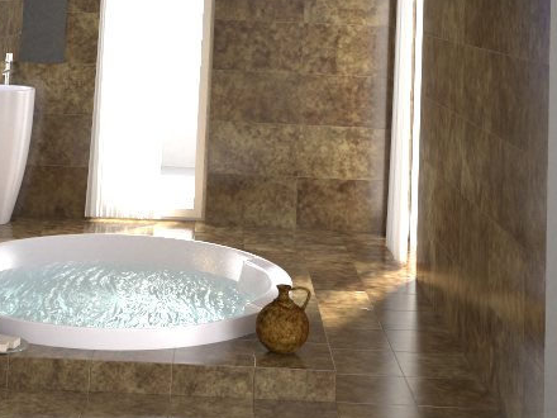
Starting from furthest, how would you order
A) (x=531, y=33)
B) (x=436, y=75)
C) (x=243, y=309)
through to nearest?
(x=436, y=75), (x=243, y=309), (x=531, y=33)

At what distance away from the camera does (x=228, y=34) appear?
7749mm

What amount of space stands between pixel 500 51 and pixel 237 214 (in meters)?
3.54

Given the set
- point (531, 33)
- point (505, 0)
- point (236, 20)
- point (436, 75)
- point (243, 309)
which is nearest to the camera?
point (531, 33)

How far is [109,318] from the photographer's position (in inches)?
216

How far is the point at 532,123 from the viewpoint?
4291mm

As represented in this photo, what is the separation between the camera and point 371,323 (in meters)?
5.97

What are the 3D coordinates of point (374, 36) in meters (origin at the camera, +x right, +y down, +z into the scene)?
(0.68, -1.19, 7.79)

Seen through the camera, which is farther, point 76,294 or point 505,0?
point 76,294

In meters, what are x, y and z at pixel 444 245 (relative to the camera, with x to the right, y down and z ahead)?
(0.86, 0.17, 6.00)

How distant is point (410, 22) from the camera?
22.6 feet

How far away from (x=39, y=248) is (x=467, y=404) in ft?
8.57

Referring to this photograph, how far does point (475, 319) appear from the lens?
5.33 meters

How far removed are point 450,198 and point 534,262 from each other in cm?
155

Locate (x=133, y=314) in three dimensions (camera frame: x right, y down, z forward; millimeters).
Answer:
(-696, 481, 5592)

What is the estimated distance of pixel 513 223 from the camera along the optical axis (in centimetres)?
461

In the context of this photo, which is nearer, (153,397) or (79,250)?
(153,397)

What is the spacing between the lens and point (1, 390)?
4.78m

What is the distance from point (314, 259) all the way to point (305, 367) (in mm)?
2361

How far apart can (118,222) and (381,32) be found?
89.1 inches

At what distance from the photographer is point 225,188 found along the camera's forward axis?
313 inches

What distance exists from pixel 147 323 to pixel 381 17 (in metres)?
3.24

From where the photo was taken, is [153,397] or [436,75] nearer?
[153,397]
